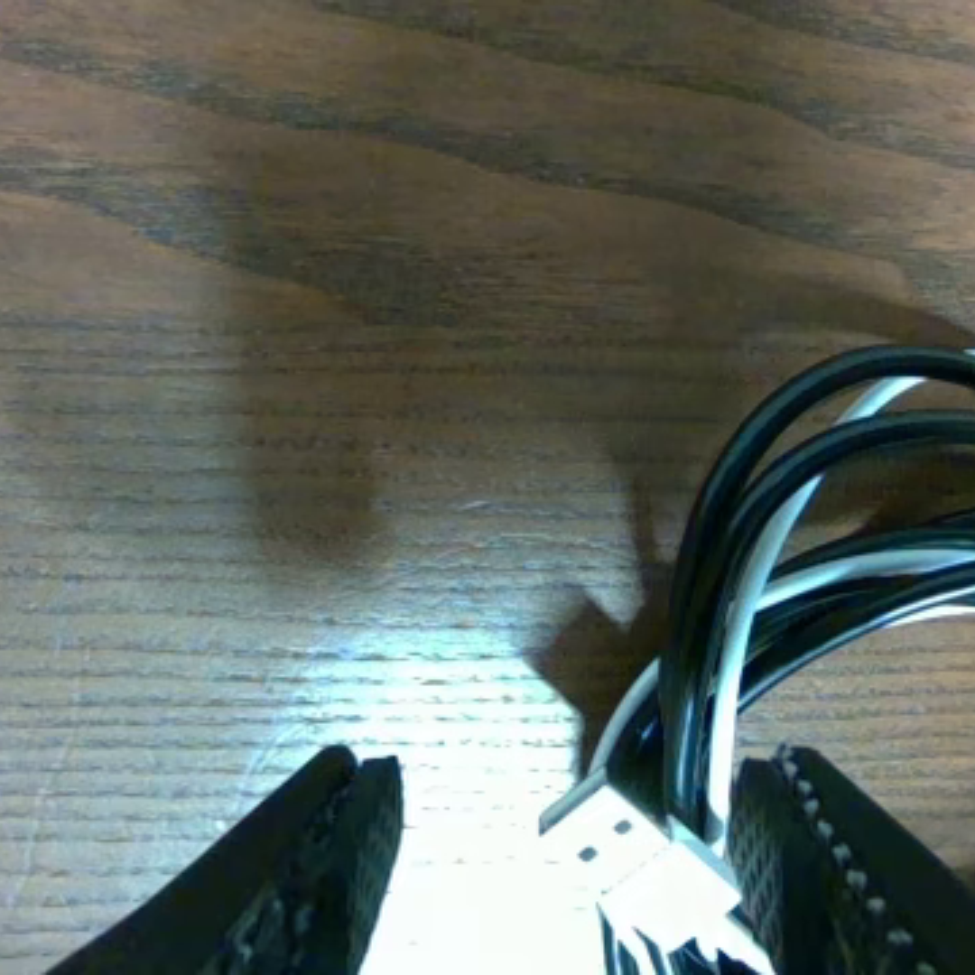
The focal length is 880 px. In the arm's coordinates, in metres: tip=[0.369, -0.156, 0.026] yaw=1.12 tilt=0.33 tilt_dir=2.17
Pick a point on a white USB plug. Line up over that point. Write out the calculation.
White USB plug: pixel (616, 835)
Spot straight below the gripper: (525, 677)
Error right in the picture ≈ 0.009 m
Error up in the picture ≈ -0.014 m
Picture right, in the arm's axes = (cos(yaw), sin(yaw)) = (cos(1.12), sin(1.12)) = (0.436, 0.900)
Picture up, in the arm's axes = (-sin(yaw), cos(yaw)) = (-0.900, 0.436)
Move = error right × picture right + error up × picture up = 0.009 × (0.436, 0.900) + (-0.014) × (-0.900, 0.436) = (0.017, 0.002) m
Target = tip + move = (0.369, -0.156) + (0.017, 0.002) = (0.386, -0.154) m
Distance to move = √(0.017² + 0.002²) = 0.017 m
Already lined up (within 0.02 m)? 0.017 < 0.02, so yes
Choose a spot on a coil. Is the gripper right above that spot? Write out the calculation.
Coil: pixel (973, 583)
Spot straight below the gripper: (525, 677)
Error right in the picture ≈ 0.057 m
Error up in the picture ≈ 0.017 m
Picture right, in the arm's axes = (cos(yaw), sin(yaw)) = (cos(1.12), sin(1.12)) = (0.436, 0.900)
Picture up, in the arm's axes = (-sin(yaw), cos(yaw)) = (-0.900, 0.436)
Move = error right × picture right + error up × picture up = 0.057 × (0.436, 0.900) + 0.017 × (-0.900, 0.436) = (0.010, 0.059) m
Target = tip + move = (0.369, -0.156) + (0.010, 0.059) = (0.379, -0.097) m
Distance to move = √(0.010² + 0.059²) = 0.060 m
Lined up (within 0.02 m)? 0.060 ≥ 0.02, so no
